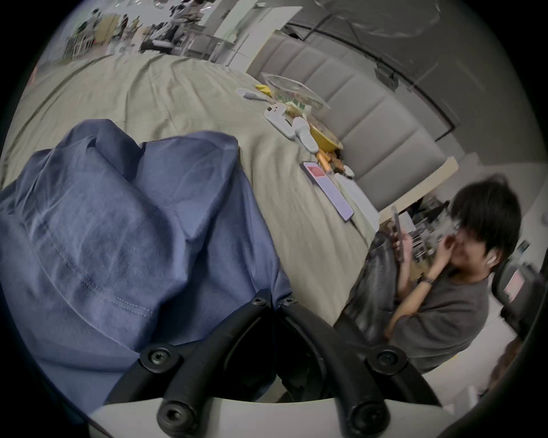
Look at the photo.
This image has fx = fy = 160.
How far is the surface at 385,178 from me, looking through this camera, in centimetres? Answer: 48.3
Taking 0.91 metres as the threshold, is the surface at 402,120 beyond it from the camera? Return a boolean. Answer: false
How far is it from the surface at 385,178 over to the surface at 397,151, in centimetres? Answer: 10.8
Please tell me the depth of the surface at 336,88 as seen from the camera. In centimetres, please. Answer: 47.2
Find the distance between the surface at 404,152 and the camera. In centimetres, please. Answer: 40.9
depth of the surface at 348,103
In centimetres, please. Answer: 47.1
